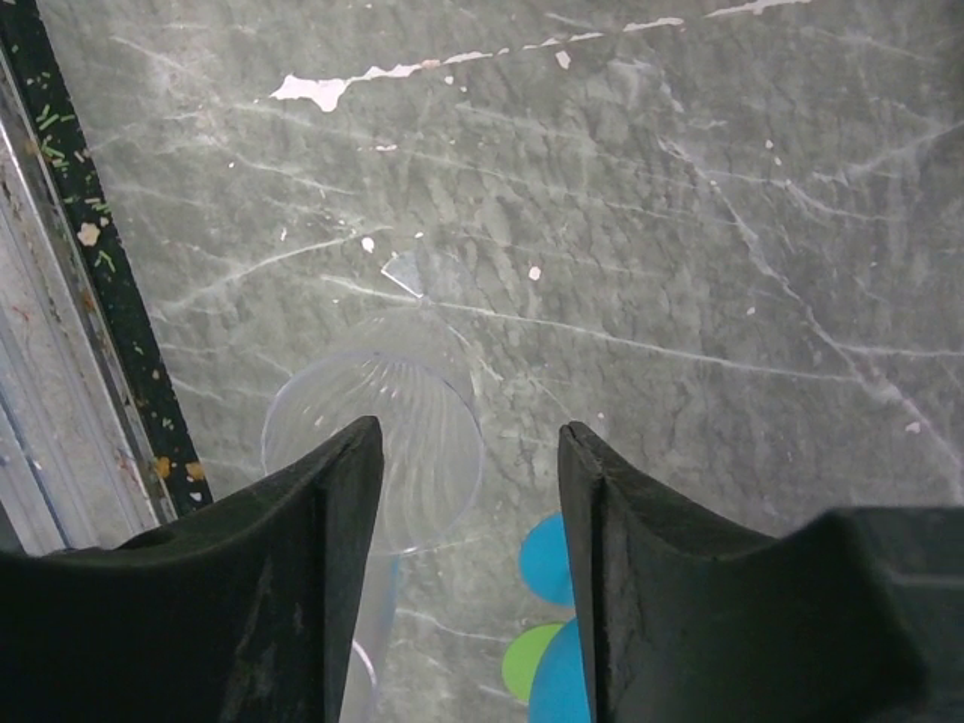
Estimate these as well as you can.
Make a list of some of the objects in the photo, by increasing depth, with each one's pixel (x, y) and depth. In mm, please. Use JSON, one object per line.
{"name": "blue round object", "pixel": [558, 695], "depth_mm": 263}
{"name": "clear plastic cup", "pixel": [404, 368], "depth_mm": 351}
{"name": "clear plastic container", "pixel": [73, 457], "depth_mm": 355}
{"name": "blue round object", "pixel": [544, 559], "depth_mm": 390}
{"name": "green round object", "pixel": [521, 657], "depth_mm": 414}

